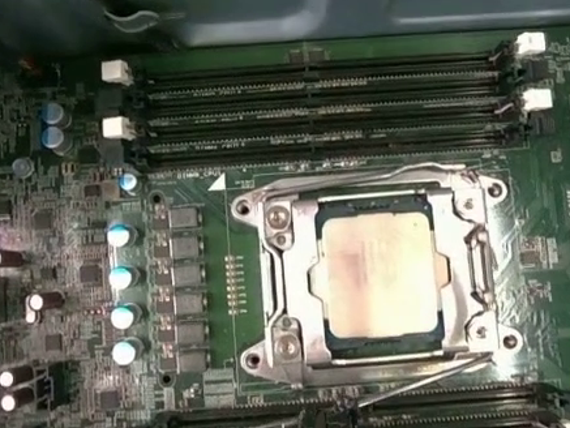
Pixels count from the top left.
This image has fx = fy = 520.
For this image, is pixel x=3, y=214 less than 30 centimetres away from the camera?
yes
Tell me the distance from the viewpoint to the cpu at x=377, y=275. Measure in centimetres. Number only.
18.1
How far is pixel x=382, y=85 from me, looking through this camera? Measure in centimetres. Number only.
19.5
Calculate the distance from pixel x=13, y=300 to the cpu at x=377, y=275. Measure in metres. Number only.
0.133
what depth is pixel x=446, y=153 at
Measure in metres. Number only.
0.193
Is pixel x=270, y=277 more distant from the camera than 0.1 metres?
yes
